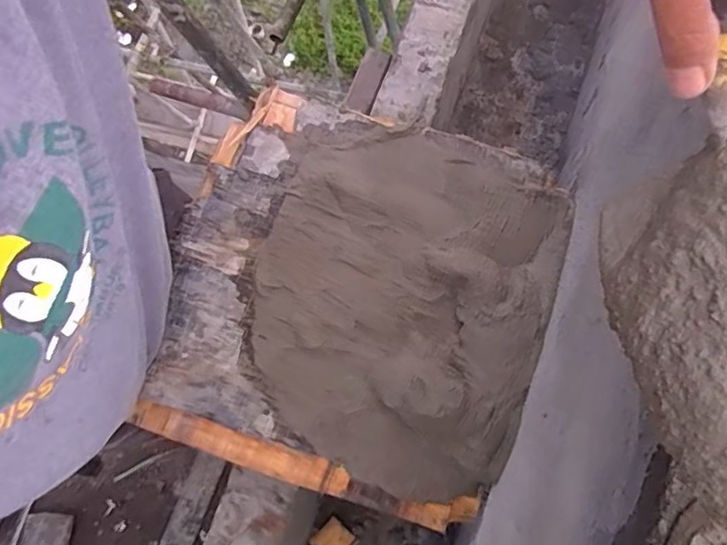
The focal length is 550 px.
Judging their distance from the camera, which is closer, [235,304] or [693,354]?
[693,354]

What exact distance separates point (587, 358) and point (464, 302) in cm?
23.0

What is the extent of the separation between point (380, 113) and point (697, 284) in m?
0.597

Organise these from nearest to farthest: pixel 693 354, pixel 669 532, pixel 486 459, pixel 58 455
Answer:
pixel 693 354, pixel 669 532, pixel 58 455, pixel 486 459

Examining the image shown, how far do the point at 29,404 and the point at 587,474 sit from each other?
1.311 ft

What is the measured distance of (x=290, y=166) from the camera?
0.757 metres

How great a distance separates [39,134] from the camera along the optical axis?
27.4cm

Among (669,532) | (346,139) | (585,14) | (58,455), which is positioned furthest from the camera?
(585,14)

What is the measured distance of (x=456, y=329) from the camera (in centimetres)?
70.4

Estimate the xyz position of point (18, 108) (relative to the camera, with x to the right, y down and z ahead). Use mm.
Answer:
(-157, -75, 262)

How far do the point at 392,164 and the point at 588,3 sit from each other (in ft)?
2.286

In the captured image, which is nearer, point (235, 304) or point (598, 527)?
point (598, 527)

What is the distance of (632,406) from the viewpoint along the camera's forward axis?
14.47 inches

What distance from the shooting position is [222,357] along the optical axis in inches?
28.21

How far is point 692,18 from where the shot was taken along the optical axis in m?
0.227

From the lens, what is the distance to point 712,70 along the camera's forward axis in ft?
0.788

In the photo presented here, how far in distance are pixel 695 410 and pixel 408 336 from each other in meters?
0.483

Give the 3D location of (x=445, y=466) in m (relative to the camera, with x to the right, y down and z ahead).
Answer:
(0.105, 0.245, 0.694)

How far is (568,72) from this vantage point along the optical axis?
42.41 inches

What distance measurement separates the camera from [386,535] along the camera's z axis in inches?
37.27

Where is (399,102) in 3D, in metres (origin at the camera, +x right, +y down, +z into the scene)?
(0.052, -0.245, 0.781)

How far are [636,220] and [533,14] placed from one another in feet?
3.259
